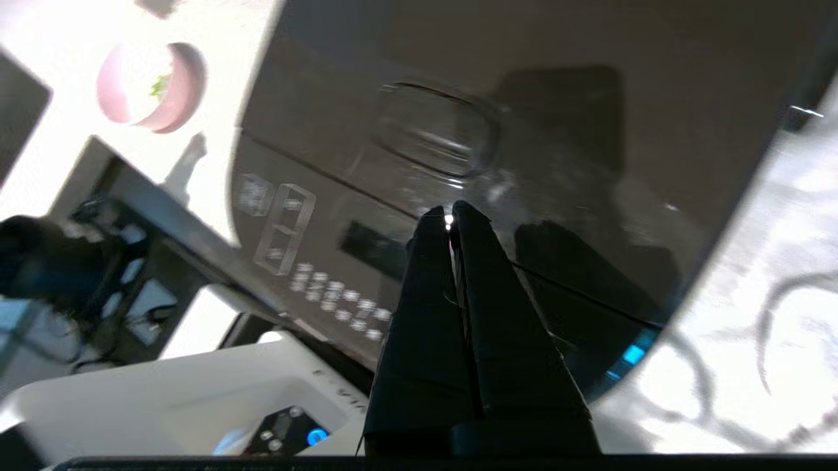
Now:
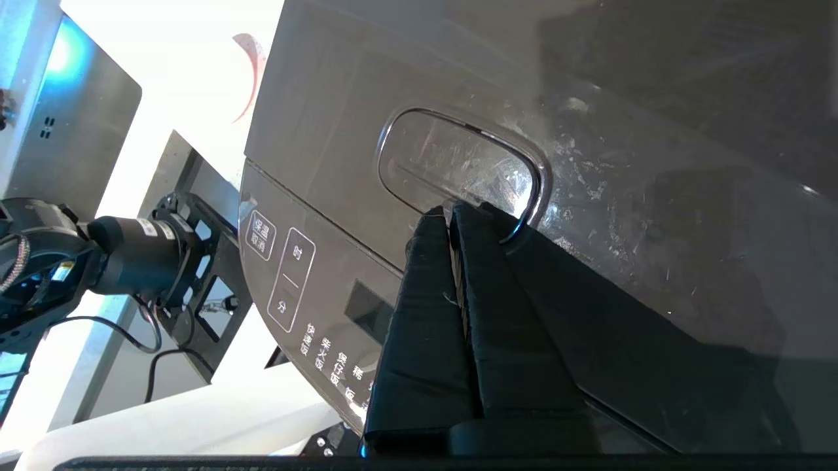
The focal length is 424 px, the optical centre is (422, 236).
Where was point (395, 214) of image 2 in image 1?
[384, 161]
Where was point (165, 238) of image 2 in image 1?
[87, 241]
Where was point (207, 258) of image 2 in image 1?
[138, 261]
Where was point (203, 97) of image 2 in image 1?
[133, 102]
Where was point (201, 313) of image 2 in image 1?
[129, 319]
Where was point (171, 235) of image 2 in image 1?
[94, 239]
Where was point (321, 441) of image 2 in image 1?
[266, 434]
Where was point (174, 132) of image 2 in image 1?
[92, 138]
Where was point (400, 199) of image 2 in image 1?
[388, 150]
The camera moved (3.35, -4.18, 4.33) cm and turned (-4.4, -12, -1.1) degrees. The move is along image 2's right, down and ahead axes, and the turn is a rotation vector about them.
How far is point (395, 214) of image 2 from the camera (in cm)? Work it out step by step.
Match in image 1: (384, 161)
Lens distortion: small
Without the rotation = (384, 161) rotated by (4.4, 12, 1.1) degrees = (475, 127)
Disparity in y = 127 - 214 = -87 px
Pixels from centre = 127 - 236 = -109 px
Depth = (focal length · move down - pixels from centre · move ahead) / disparity = (424 · (-4.18) - (-109) · 4.33) / (-87) = (-1772.32 - (-471.97)) / (-87) = -1300.35 / (-87) = 14.9 cm
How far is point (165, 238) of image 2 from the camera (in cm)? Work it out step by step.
Match in image 1: (87, 241)
Lens distortion: small
Without the rotation = (87, 241) rotated by (4.4, 12, 1.1) degrees = (212, 205)
Disparity in x = 212 - 165 = 47 px
Pixels from centre = 212 - 422 = -210 px
Depth = (focal length · move right - pixels from centre · move ahead) / disparity = (424 · 3.35 - (-210) · 4.33) / 47 = (1420.4 - (-909.3)) / 47 = 2329.7 / 47 = 49.6 cm
